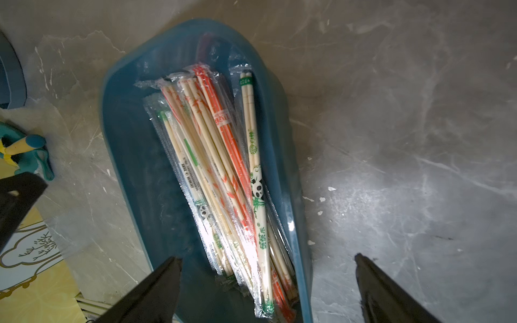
The shallow teal-blue plastic storage box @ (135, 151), left of the hand or right of it?
A: left B: right

A

Give me the range from the camera to the shallow teal-blue plastic storage box.
A: 0.100 meters B: 0.309 meters C: 0.056 meters D: 0.175 meters

D

